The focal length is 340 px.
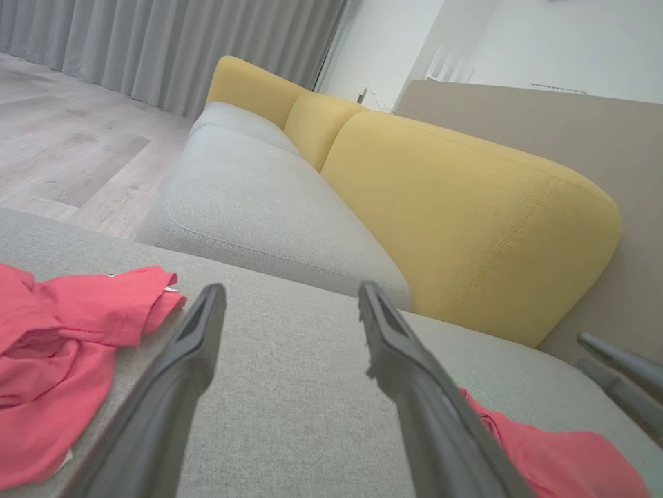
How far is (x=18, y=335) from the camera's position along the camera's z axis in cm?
15.2

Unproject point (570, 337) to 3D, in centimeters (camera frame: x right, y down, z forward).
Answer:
(52.9, 19.7, 79.4)

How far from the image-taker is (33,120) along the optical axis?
1517 millimetres

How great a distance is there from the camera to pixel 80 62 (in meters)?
2.838

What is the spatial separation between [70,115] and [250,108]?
124.7 cm

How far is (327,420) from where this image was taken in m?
0.254

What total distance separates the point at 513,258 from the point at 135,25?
3628 mm

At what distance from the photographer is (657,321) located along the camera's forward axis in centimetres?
68.0

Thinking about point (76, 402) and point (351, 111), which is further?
point (351, 111)

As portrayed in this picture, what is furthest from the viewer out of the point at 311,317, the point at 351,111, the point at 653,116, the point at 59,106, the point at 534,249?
the point at 59,106

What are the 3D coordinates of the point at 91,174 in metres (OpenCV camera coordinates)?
(-0.982, -0.309, 1.279)

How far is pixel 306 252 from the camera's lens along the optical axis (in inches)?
25.12

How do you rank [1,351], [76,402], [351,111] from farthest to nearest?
[351,111] > [76,402] > [1,351]

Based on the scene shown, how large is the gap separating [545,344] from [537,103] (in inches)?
28.02

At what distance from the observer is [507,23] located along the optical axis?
1.655 metres

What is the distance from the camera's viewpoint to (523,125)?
1110 millimetres

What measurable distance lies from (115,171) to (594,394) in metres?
1.741

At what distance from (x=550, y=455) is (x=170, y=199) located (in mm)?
634

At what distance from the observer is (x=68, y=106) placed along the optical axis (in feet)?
6.430

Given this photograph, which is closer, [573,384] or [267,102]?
[573,384]

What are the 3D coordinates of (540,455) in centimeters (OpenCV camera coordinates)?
(16.0, 15.8, 26.5)

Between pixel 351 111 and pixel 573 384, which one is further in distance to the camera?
pixel 351 111

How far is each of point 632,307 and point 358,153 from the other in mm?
928
